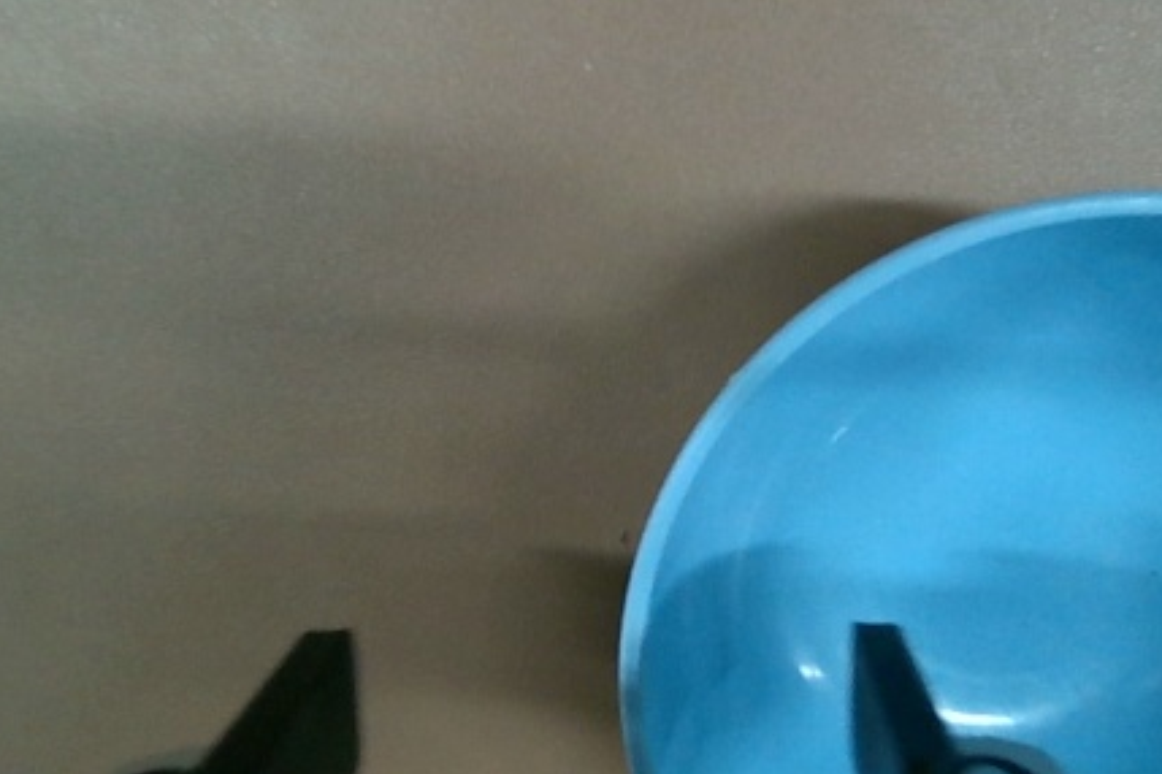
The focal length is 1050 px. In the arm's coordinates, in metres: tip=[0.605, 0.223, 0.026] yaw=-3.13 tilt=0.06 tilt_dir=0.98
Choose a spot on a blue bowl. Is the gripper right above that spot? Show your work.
Blue bowl: pixel (1098, 504)
Spot straight below the gripper: (624, 569)
Offset right in the image ≈ 0.085 m
Offset up in the image ≈ 0.015 m
Image right, in the arm's axes = (cos(yaw), sin(yaw)) = (cos(-3.13), sin(-3.13)) = (-1.000, -0.012)
Image up, in the arm's axes = (-sin(yaw), cos(yaw)) = (0.012, -1.000)
Move = offset right × image right + offset up × image up = 0.085 × (-1.000, -0.012) + 0.015 × (0.012, -1.000) = (-0.085, -0.016) m
New position = tip + move = (0.605, 0.223) + (-0.085, -0.016) = (0.520, 0.207) m
Distance to move = √((-0.085)² + (-0.016)²) = 0.086 m
Lined up (within 0.02 m)? 0.086 ≥ 0.02, so no
